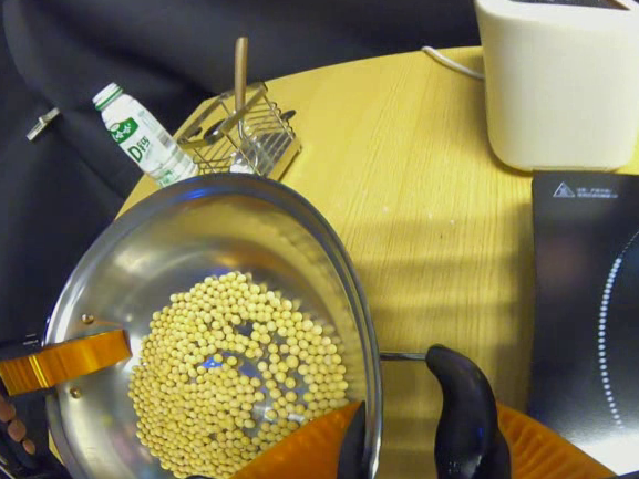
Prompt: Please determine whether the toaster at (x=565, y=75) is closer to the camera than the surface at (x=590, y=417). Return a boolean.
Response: false

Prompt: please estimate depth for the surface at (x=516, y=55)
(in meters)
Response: 0.177 m

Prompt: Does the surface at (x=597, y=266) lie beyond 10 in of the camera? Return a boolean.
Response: false

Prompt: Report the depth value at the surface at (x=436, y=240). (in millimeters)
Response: 268 mm

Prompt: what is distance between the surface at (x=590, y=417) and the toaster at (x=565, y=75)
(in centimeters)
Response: 23.4 cm

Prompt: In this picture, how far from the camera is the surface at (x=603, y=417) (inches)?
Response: 4.3 in

